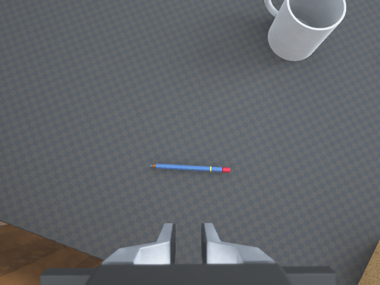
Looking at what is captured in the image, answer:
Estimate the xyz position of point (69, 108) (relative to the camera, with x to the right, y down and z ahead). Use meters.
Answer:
(-0.184, -0.051, 0.392)

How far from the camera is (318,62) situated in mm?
420

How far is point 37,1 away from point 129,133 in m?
0.277

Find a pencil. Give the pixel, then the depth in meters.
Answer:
[191,167], 0.372 meters

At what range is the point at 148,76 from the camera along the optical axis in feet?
1.333

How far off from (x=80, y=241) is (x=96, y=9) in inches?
14.48

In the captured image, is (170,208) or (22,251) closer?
(170,208)

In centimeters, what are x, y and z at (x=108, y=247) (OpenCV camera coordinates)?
(-11.3, 14.5, 35.3)

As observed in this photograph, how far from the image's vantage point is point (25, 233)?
582 mm

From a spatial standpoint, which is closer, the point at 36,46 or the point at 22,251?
the point at 36,46

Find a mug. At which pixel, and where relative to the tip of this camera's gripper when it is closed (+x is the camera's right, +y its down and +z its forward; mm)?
[298, 35], offset (154, -206, 209)

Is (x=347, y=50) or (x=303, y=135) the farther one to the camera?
(x=347, y=50)

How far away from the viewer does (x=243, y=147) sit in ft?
1.271

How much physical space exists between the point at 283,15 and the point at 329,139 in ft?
0.645

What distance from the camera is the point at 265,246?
360 mm

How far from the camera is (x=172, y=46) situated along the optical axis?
418mm

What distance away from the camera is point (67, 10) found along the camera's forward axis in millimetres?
426

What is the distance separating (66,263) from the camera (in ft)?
1.653

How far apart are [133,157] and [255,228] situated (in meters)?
0.204
